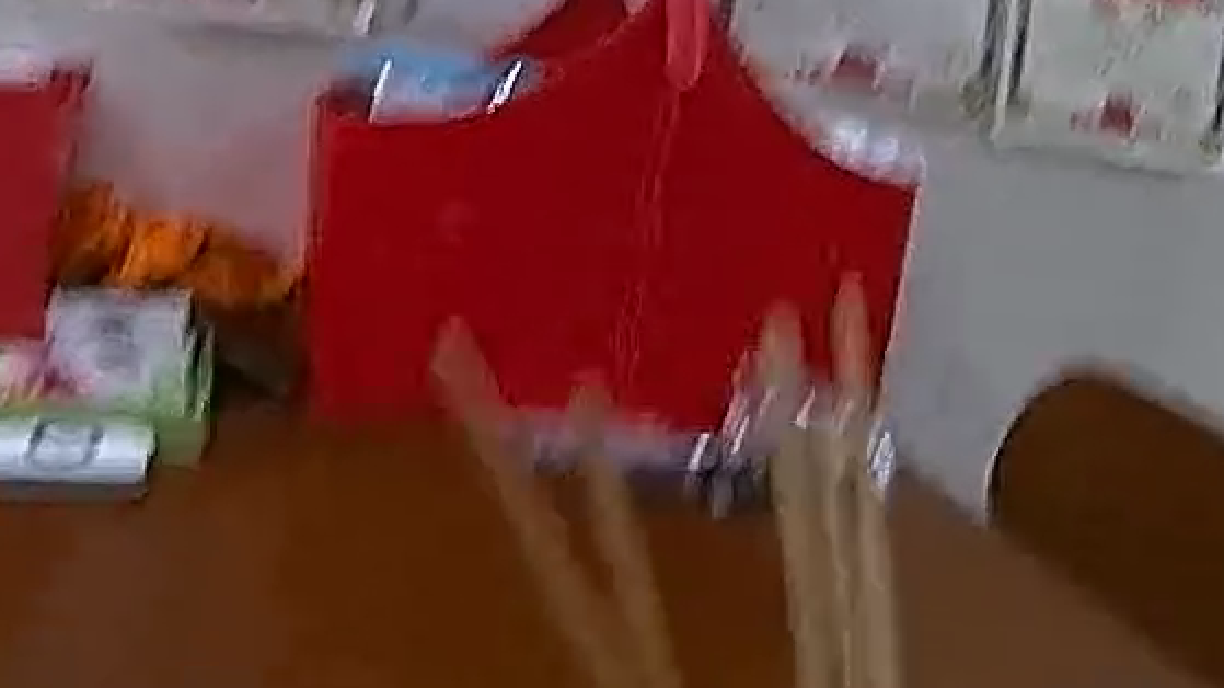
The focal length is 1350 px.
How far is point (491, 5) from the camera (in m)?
1.009
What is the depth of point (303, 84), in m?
0.993
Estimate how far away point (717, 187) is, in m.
0.883
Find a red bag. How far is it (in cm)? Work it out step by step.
Position in the image: (612, 224)
Opposite edges: (313, 148), (868, 171)
Size in pixels = √((868 − 313)² + (171 − 148)²) = 555 px
Physical size ≈ 37.8 cm
Distance = focal length × physical size ÷ size in pixels = 1350 × 37.8 ÷ 555 = 91.9 cm
